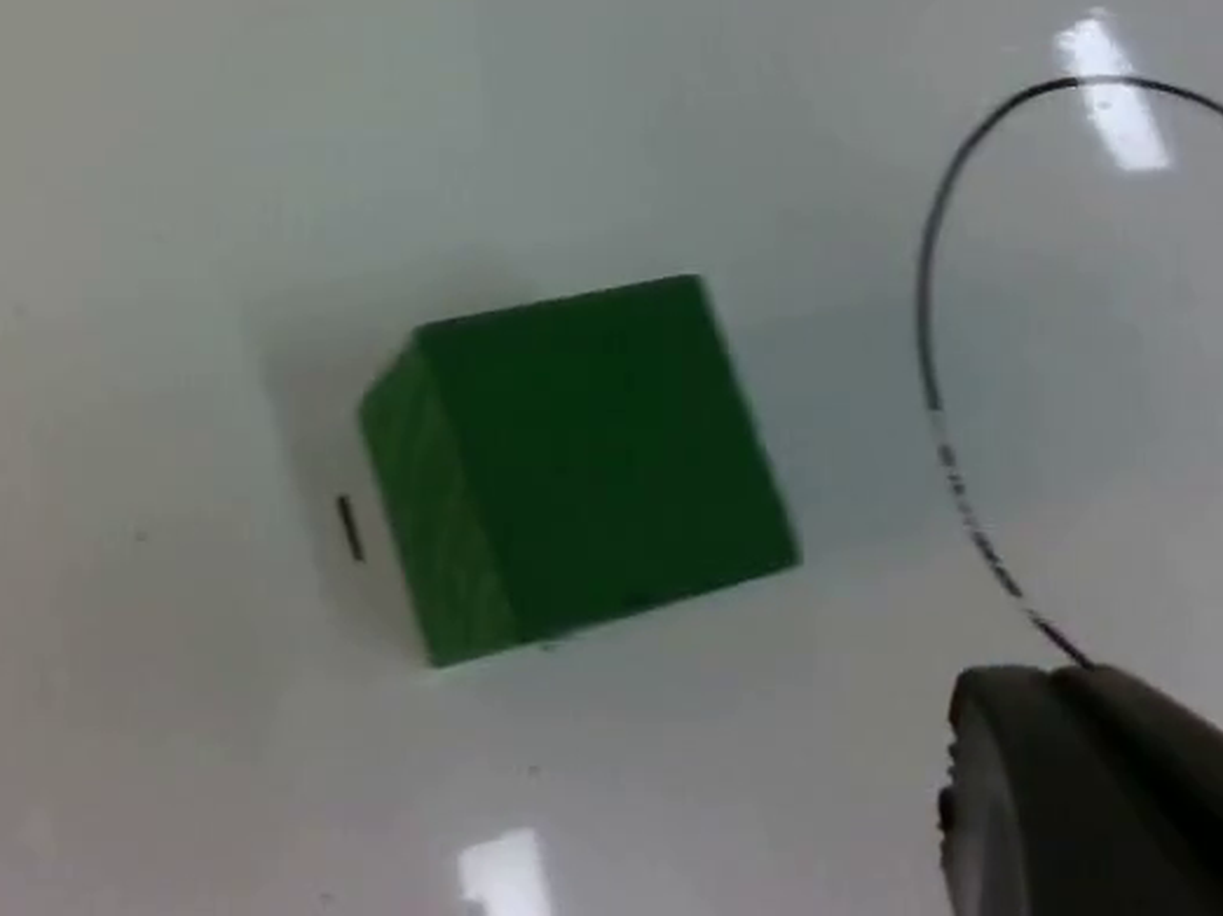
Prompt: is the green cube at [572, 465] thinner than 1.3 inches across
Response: No.

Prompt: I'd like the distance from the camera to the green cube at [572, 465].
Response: The camera is 8.4 inches from the green cube at [572, 465].

